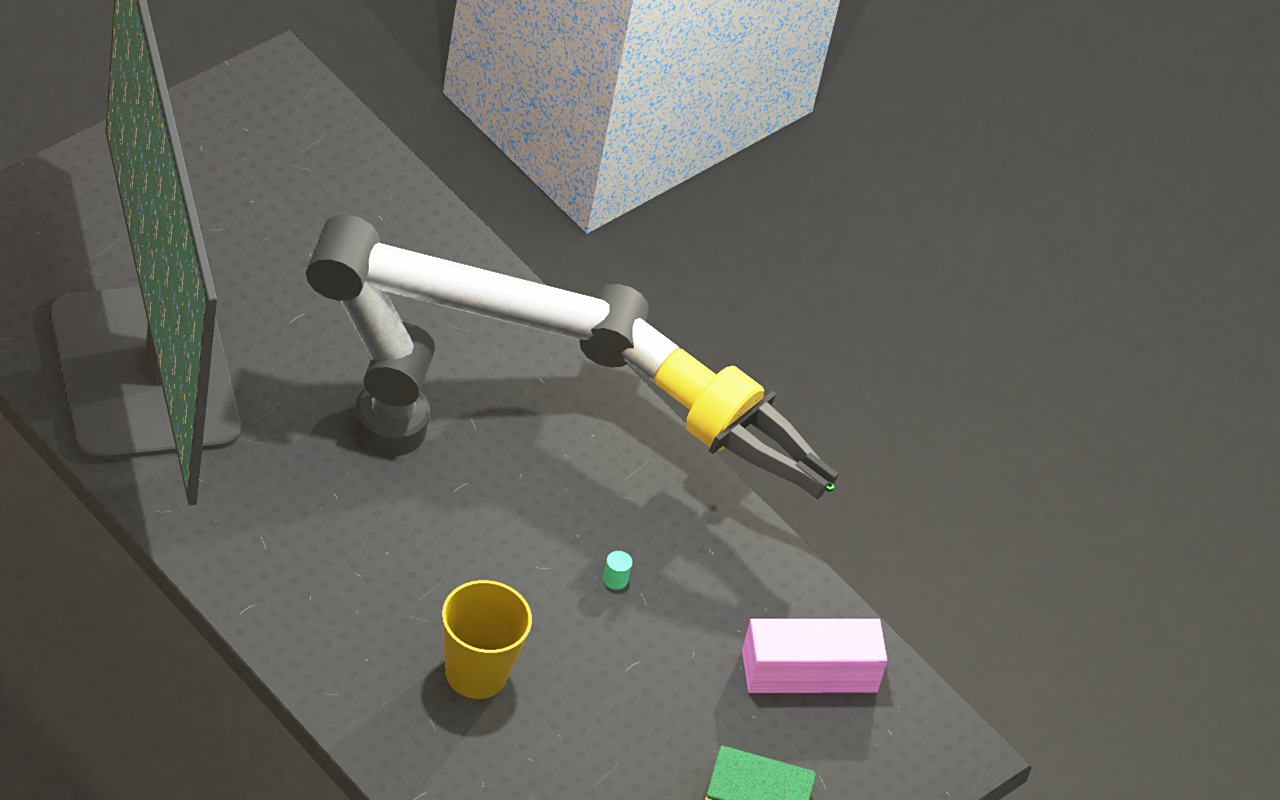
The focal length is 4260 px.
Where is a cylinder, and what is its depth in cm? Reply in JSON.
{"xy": [617, 570], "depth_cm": 429.0}
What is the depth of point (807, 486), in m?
4.311
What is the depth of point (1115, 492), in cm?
531.6
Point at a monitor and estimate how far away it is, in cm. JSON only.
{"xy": [164, 320], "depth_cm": 421.4}
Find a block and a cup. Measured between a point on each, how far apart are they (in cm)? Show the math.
Block: pixel (814, 655), depth ≈ 422.6 cm
Cup: pixel (483, 636), depth ≈ 422.5 cm
Offset across the image ≈ 32.9 cm
Depth offset = 422.6 − 422.5 = 0.1 cm
Straight-line distance = √(offset across the image² + depth offset²) = √(32.9² + 0.1²) = 32.9 cm
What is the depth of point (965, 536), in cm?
523.7
